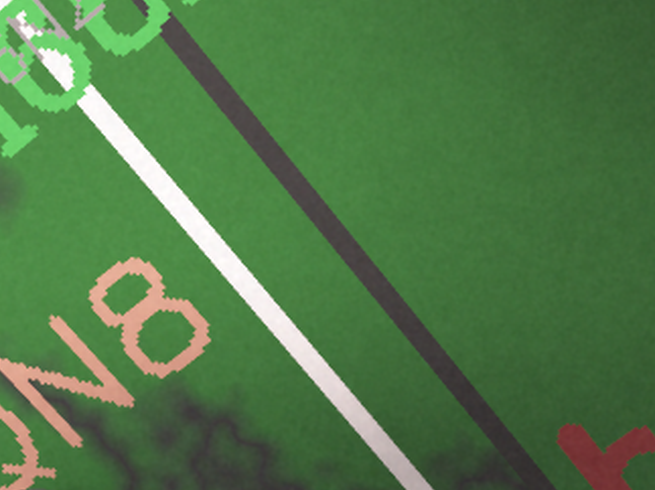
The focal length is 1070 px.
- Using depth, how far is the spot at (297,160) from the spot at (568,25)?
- 4.4 cm
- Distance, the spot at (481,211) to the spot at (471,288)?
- 1.2 cm
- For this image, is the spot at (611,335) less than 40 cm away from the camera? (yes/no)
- yes
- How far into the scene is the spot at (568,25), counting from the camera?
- 15.5 cm
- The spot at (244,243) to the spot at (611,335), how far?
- 5.9 cm
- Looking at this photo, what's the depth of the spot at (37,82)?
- 15.5 cm
